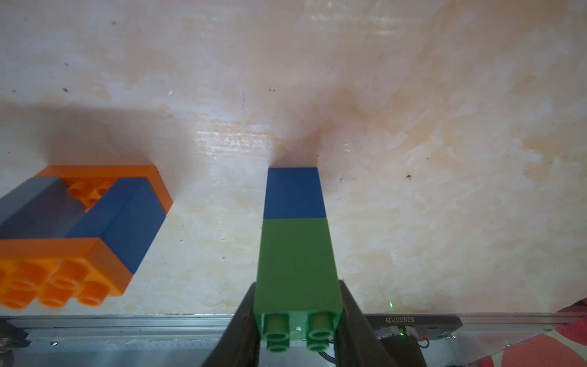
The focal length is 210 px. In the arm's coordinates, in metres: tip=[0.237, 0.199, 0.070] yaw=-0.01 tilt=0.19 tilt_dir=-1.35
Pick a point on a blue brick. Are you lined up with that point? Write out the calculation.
Blue brick: pixel (294, 194)
Spot straight below the gripper: (292, 196)
Gap right in the picture ≈ 0.001 m
Gap up in the picture ≈ 0.025 m
Picture right, in the arm's axes = (cos(yaw), sin(yaw)) = (cos(-0.01), sin(-0.01)) = (1.000, -0.010)
Picture up, in the arm's axes = (-sin(yaw), cos(yaw)) = (0.010, 1.000)
Move = gap right × picture right + gap up × picture up = 0.001 × (1.000, -0.010) + 0.025 × (0.010, 1.000) = (0.001, 0.025) m
Target = tip + move = (0.237, 0.199) + (0.001, 0.025) = (0.238, 0.224) m
Length of the move = √(0.001² + 0.025²) = 0.025 m
Lined up (within 0.02 m)? 0.025 ≥ 0.02, so no
